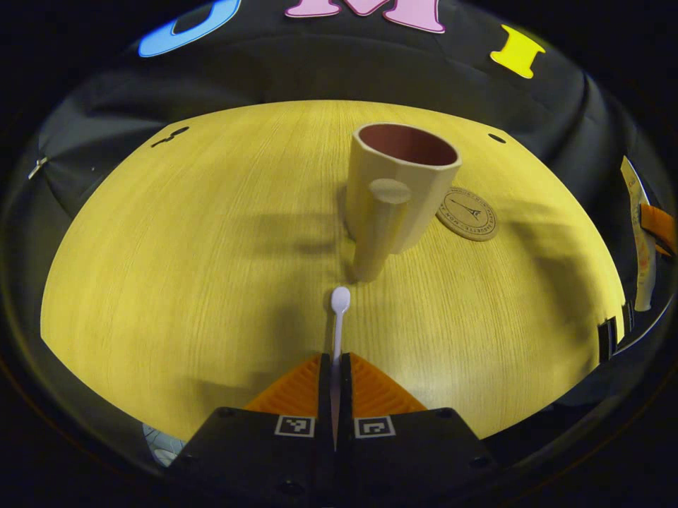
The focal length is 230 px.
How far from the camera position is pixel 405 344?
0.491 feet

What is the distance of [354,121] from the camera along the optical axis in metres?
0.371

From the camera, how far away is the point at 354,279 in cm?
18.0

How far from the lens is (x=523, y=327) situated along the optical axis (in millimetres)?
149

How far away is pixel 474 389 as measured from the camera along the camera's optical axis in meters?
0.124

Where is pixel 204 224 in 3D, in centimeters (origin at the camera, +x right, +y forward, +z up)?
(-14.1, 20.7, 3.6)

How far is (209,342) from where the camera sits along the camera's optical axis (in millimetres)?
141

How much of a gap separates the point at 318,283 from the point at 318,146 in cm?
24.5

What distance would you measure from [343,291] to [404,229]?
0.070 m

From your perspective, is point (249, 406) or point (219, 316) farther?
point (219, 316)

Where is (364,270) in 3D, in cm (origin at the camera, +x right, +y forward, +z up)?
(1.8, 15.6, -1.3)

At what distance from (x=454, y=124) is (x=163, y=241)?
0.636m

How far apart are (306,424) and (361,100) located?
0.669 m

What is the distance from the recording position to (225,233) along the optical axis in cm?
20.2

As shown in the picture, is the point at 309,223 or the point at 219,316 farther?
the point at 309,223

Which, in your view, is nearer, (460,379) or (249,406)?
(249,406)

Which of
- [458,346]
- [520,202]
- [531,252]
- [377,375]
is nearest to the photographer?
[377,375]

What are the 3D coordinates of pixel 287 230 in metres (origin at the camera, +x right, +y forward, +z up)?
(-0.048, 0.206, 0.025)

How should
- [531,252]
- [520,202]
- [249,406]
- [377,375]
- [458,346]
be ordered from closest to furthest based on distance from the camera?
[249,406]
[377,375]
[458,346]
[531,252]
[520,202]

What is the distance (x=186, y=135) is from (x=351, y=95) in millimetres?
419

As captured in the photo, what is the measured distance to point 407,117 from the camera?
1.341 feet

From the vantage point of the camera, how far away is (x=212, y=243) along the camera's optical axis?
194 mm

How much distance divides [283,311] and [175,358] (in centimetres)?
10.7
